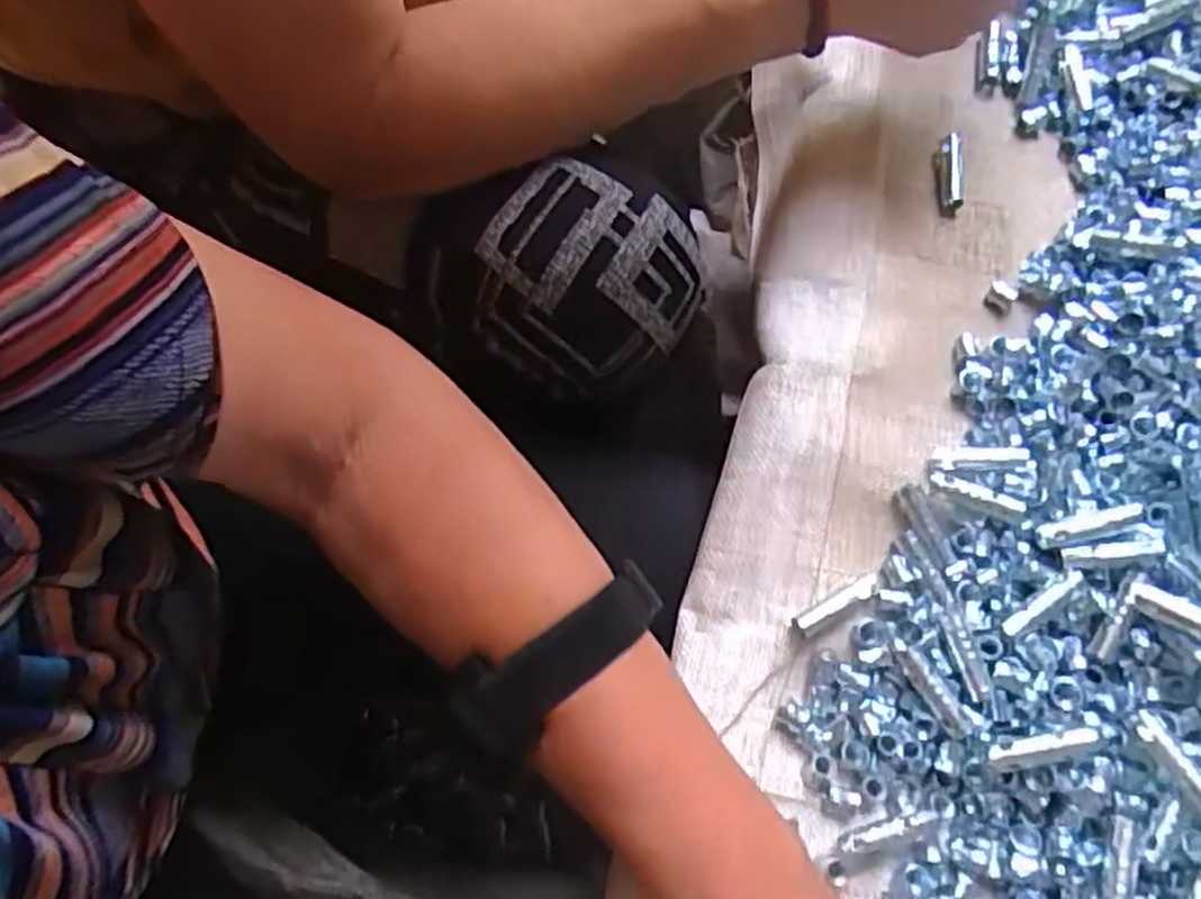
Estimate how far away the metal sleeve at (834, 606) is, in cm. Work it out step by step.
Opposite edges: (795, 632), (878, 579)
Physical span: about 4.2 cm
Apparent span = sqrt((878 - 795)^2 + (632 - 579)^2) = 98 px
Focal length: about 850 px
Depth = focal length * physical span / apparent span = 850 * 4.2 / 98 = 36.4 cm
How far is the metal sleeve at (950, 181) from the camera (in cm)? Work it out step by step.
Opposite edges: (946, 135), (950, 219)
Physical span: about 4.3 cm
Apparent span = sqrt((950 - 946)^2 + (219 - 135)^2) = 84 px
Depth = focal length * physical span / apparent span = 850 * 4.3 / 84 = 43.5 cm
